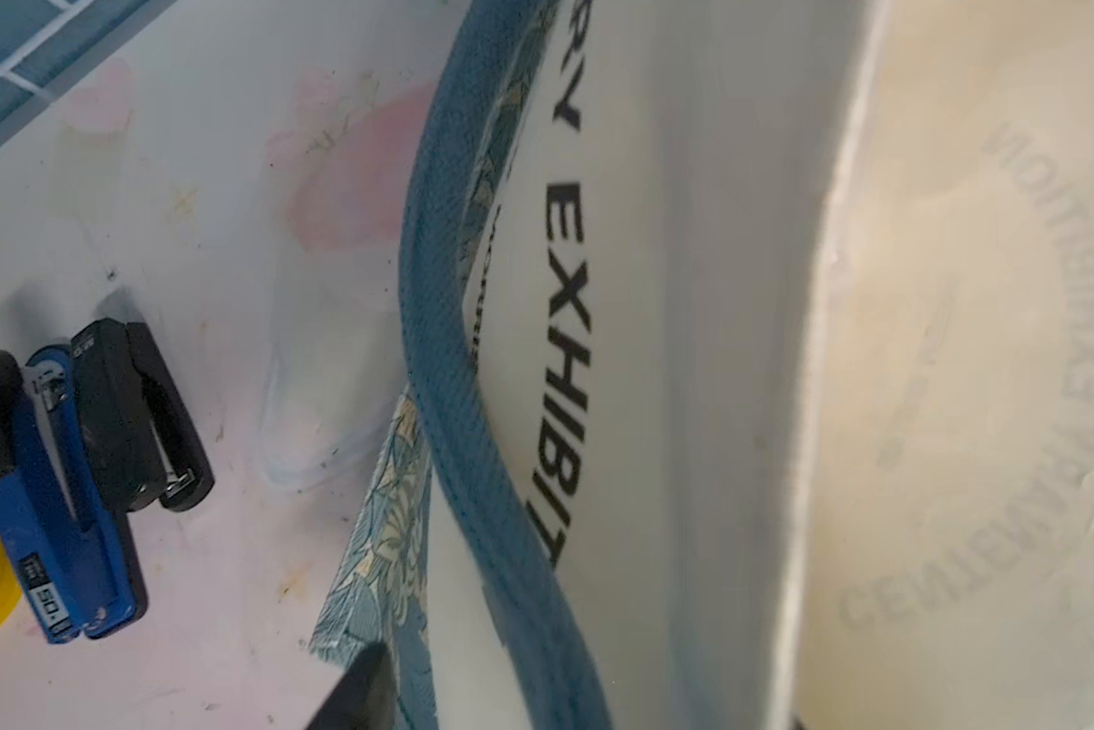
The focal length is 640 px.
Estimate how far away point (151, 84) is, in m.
0.41
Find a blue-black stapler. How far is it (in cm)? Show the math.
Location: (73, 432)
Edges: (35, 353), (146, 592)
Size in the image = √((146 - 35)² + (592 - 353)²) = 264 px
True size ≈ 14.7 cm
Distance = focal length × true size / size in the image = 640 × 14.7 / 264 = 35.6 cm
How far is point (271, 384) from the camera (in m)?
0.36
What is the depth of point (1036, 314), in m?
0.20
